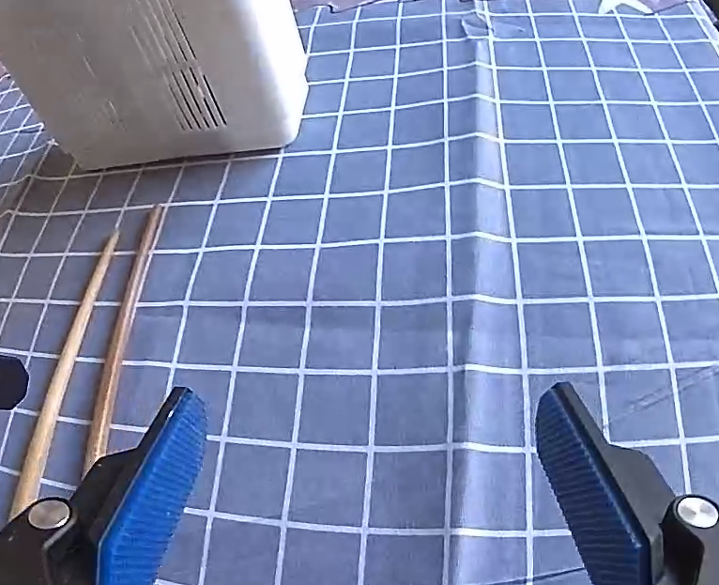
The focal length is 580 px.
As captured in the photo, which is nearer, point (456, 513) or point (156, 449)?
point (156, 449)

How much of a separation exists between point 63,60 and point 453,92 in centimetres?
18.5

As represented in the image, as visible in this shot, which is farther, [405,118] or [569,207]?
[405,118]

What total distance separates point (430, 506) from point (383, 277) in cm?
8.7

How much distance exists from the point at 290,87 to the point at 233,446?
15.7cm

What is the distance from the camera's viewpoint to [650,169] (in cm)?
22.1

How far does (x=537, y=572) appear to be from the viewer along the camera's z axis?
151 mm

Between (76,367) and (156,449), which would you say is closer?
(156,449)

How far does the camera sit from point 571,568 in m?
0.149

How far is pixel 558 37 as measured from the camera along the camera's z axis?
280 millimetres

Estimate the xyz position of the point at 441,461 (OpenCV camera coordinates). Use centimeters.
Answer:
(2.6, 5.3, 17.6)

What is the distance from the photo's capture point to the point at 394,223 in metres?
0.229

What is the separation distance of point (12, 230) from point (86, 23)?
0.133 meters

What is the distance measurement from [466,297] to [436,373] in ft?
0.102

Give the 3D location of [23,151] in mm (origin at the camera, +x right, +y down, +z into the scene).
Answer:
(-218, -88, 321)

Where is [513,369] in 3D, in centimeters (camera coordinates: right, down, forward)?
(5.1, 2.6, 18.8)

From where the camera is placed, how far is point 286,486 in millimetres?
181

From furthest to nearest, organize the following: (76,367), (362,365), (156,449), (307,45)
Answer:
(307,45)
(76,367)
(362,365)
(156,449)

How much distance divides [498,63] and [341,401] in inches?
7.47

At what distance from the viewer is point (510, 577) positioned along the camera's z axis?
15.2 cm

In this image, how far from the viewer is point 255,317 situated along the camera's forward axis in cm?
21.9

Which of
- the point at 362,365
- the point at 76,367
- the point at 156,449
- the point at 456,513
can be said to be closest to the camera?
the point at 156,449

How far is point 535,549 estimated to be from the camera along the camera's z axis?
0.508ft
